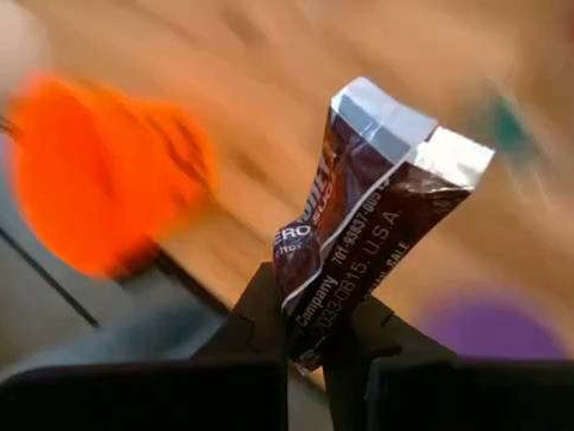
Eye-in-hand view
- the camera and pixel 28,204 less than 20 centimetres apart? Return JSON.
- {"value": false}
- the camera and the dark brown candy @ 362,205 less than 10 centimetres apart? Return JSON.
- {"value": true}
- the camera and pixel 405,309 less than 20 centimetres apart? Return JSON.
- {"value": false}
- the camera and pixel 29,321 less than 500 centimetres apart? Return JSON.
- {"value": true}
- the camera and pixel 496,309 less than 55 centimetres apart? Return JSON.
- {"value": true}
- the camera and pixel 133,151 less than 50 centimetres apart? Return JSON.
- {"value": true}
